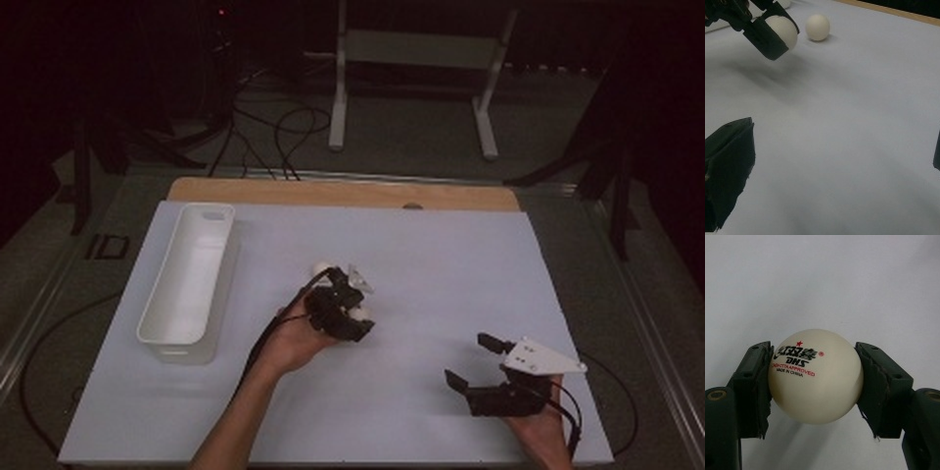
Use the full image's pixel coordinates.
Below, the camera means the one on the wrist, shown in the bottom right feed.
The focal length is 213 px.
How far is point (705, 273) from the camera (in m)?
0.180
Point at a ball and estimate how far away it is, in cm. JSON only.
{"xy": [814, 376], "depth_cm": 6.7}
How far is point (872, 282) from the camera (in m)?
0.178
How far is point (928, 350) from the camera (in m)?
0.159
